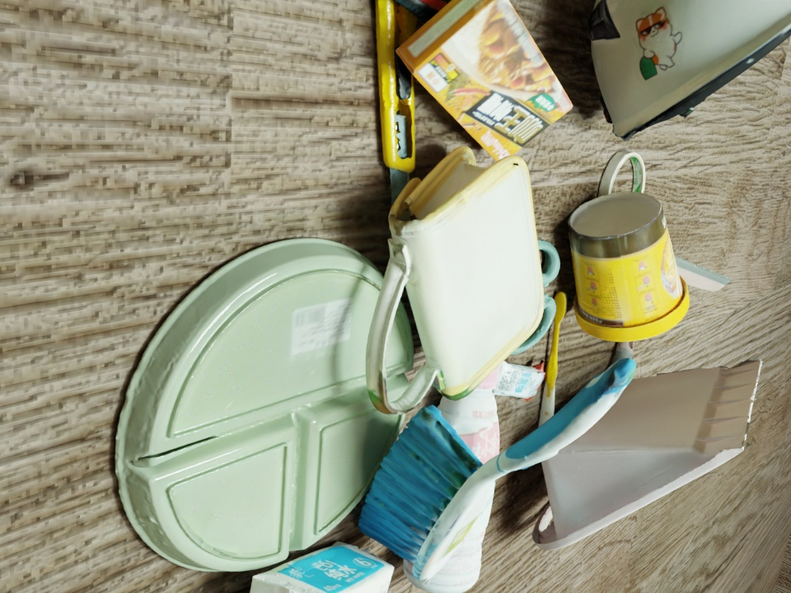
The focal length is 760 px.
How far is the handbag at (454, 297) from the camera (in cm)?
54.4
